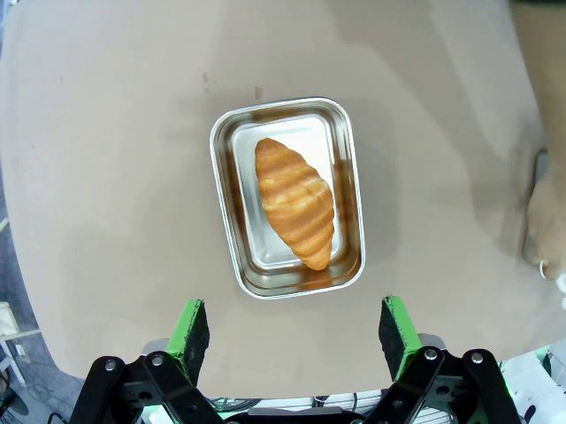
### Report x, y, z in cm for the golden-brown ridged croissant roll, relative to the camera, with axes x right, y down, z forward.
1.4, -1.3, 29.7

